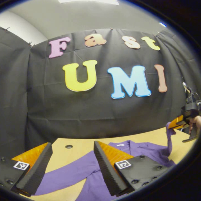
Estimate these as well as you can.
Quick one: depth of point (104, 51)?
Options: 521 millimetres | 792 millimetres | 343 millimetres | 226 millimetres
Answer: 792 millimetres
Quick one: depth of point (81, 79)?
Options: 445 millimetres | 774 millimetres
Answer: 774 millimetres
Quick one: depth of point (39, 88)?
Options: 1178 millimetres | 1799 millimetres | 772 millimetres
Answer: 772 millimetres
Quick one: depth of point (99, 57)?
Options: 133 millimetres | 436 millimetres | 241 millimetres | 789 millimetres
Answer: 789 millimetres
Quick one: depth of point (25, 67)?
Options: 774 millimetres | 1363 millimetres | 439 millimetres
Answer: 774 millimetres
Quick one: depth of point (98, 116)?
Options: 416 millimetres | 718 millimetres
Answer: 718 millimetres
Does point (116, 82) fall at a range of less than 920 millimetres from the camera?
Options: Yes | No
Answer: Yes
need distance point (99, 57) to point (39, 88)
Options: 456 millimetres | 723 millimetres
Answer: 723 millimetres
